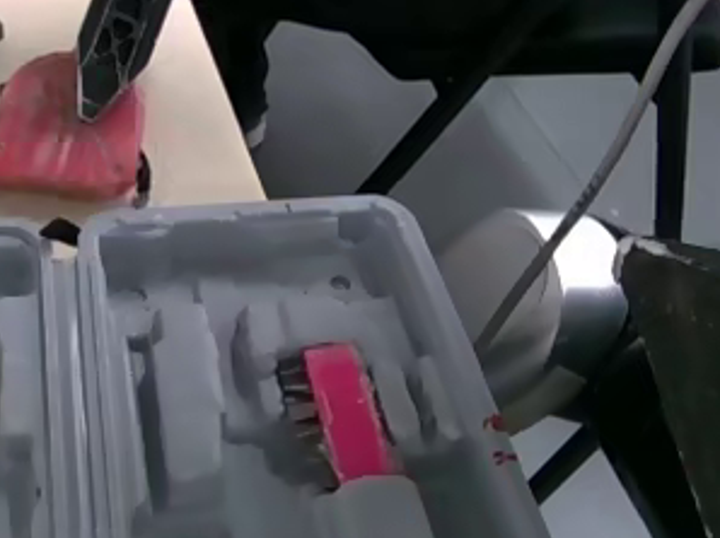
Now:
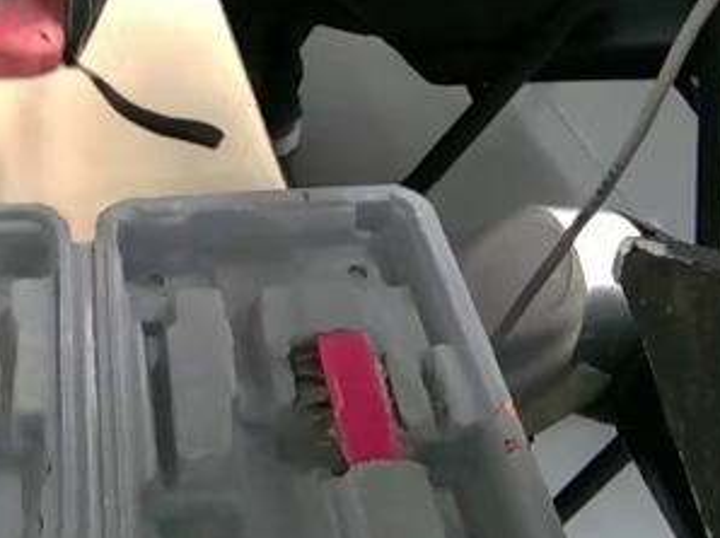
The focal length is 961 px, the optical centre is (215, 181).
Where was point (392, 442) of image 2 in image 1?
[382, 458]
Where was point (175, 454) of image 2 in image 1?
[165, 476]
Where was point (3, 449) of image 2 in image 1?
out of view
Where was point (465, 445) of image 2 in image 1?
[452, 458]
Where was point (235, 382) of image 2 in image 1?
[222, 398]
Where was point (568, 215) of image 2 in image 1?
[547, 221]
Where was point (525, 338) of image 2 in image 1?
[503, 343]
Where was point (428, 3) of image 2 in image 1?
[395, 0]
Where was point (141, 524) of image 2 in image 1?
out of view
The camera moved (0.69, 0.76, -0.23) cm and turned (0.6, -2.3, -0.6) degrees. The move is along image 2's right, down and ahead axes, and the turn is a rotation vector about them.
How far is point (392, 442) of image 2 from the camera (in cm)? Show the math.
Same point in image 1: (382, 458)
Lens distortion: small
Without the rotation = (382, 458) rotated by (-0.6, 2.3, 0.6) degrees = (420, 473)
Shift in y = 473 − 442 = 31 px
Pixels from centre = 473 − 181 = 292 px
Depth = (focal length × move down − pixels from centre × move ahead) ÷ shift = (961 × 0.76 − 292 × (-0.23)) ÷ 31 = (730.36 − (-67.16)) ÷ 31 = 797.52 ÷ 31 = 25.7 cm
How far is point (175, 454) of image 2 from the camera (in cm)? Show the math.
Same point in image 1: (165, 476)
Lens distortion: small
Without the rotation = (165, 476) rotated by (-0.6, 2.3, 0.6) degrees = (200, 486)
Shift in y = 486 − 454 = 32 px
Pixels from centre = 486 − 181 = 305 px
Depth = (focal length × move down − pixels from centre × move ahead) ÷ shift = (961 × 0.76 − 305 × (-0.23)) ÷ 32 = (730.36 − (-70.15)) ÷ 32 = 800.51 ÷ 32 = 25.0 cm
